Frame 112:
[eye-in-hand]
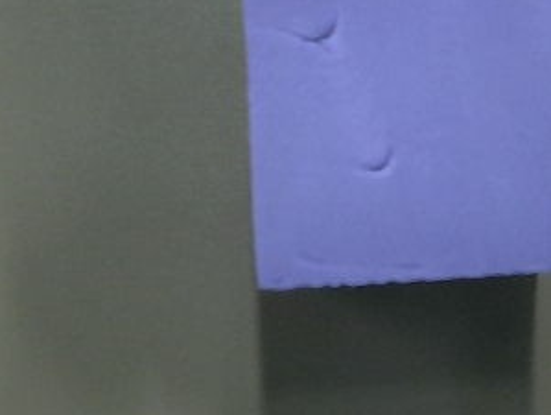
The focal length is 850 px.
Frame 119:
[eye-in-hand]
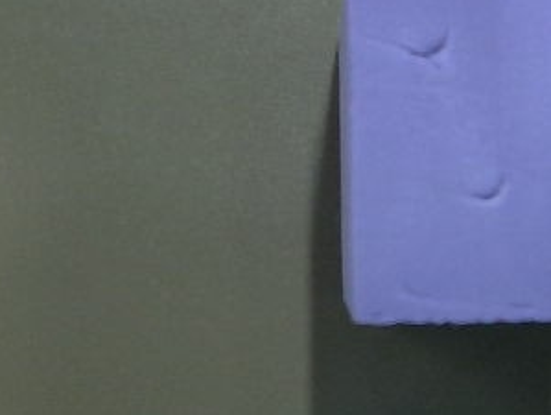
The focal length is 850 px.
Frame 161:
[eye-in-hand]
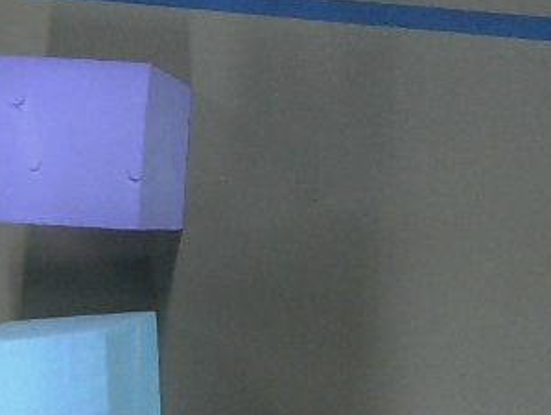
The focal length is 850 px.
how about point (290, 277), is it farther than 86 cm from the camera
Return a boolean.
False
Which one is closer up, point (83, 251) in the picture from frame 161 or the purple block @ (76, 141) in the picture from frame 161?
That's the purple block @ (76, 141) in the picture from frame 161.
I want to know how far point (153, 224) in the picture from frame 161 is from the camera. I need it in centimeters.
I'd say 33.2 cm.
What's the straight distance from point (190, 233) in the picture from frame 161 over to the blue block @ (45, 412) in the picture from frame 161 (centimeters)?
Approximately 9.8 cm.
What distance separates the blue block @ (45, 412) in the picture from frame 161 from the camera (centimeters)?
About 30.3 cm.
